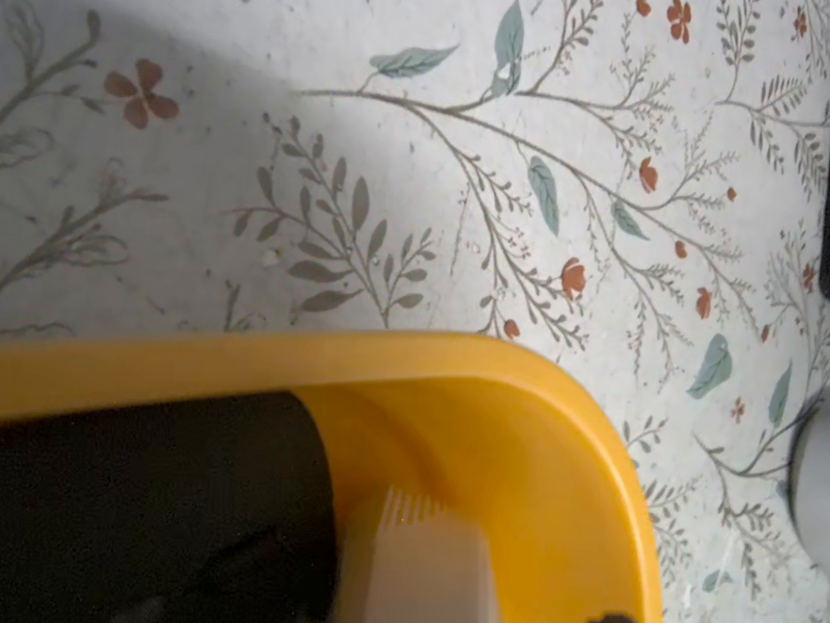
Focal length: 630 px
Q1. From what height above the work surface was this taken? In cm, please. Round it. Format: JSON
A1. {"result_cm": 13}

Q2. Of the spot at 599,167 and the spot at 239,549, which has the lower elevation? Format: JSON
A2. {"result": "spot at 599,167"}

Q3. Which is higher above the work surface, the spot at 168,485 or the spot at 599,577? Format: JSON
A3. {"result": "spot at 599,577"}

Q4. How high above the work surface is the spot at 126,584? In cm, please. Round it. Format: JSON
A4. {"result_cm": 3}

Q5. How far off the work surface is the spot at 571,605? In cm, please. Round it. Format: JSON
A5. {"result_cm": 5}

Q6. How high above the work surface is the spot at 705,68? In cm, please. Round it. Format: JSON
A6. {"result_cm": 0}

